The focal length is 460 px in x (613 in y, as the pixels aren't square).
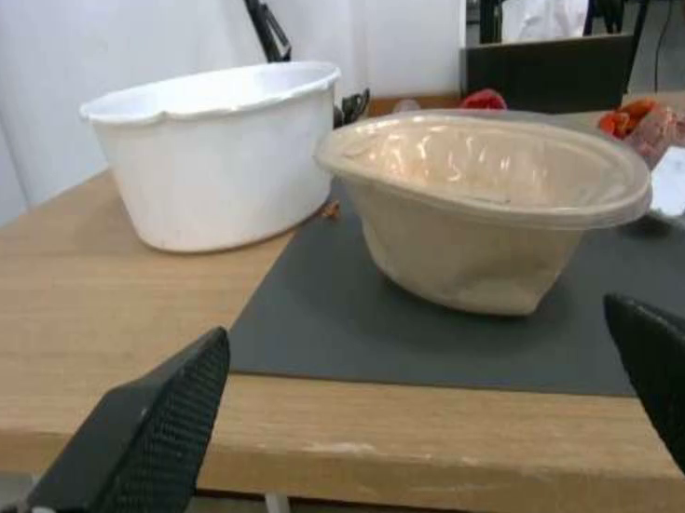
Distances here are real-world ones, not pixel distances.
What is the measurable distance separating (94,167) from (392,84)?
62.5 centimetres

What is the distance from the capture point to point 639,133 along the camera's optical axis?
0.41m

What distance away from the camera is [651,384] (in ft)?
0.31

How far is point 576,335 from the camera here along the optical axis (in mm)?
244

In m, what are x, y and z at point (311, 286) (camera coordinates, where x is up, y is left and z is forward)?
(-0.016, 0.021, 0.323)

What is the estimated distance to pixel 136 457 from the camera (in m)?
0.08

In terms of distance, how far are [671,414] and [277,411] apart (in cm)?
17.5

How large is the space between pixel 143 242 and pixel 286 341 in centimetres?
22.1

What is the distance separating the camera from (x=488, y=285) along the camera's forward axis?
9.72 inches

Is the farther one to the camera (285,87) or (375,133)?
(285,87)

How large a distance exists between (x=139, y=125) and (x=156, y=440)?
0.973 ft

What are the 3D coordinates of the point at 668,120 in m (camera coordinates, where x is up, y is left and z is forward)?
(0.099, -0.315, 0.420)

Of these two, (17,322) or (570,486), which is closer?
(570,486)

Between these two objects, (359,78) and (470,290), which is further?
(359,78)

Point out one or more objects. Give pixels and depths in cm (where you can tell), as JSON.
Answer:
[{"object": "white tub", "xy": [209, 157], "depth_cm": 35.1}, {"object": "lidded beige bowl", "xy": [479, 199]}]

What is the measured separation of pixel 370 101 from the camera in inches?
30.41

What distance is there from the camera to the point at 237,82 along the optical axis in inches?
21.00

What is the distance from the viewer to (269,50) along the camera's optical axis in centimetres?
67.2
